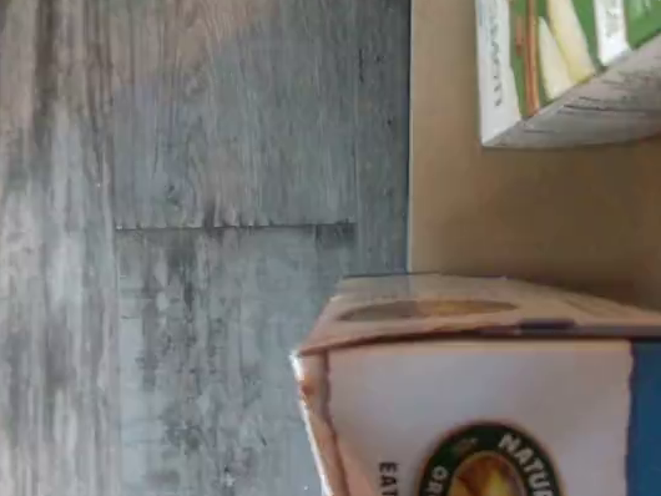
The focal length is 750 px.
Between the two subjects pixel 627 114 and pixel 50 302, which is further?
pixel 50 302

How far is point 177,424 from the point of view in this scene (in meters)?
0.409

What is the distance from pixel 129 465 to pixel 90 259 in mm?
114

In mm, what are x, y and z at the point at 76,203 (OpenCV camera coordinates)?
(-139, -24, 412)

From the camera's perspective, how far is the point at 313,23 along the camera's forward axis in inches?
15.87

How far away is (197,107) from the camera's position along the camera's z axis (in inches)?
16.03

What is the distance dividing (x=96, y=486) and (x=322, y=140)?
0.226m

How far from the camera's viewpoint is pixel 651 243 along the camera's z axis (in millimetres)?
313

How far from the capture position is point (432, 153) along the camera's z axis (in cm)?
32.1

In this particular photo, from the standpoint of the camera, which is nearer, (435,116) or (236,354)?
(435,116)

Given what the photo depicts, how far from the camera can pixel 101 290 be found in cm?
41.1

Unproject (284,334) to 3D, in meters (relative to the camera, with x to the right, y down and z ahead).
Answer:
(-0.025, 0.047, 0.404)

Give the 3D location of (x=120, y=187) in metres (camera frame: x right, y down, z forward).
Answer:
(-0.115, -0.033, 0.410)

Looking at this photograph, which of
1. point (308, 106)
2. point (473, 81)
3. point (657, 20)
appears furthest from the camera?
point (308, 106)

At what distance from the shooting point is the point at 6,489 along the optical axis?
41.7cm

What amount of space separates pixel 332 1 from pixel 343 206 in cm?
10.9

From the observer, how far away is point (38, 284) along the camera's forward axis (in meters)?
0.414

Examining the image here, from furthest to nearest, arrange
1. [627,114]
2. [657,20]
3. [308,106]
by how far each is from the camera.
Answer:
[308,106] > [627,114] > [657,20]

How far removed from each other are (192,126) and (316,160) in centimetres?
7.0

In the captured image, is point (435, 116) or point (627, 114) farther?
point (435, 116)

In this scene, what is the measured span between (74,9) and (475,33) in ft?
0.739

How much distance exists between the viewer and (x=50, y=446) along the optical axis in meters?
0.414

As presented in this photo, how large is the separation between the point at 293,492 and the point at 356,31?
24.9 cm
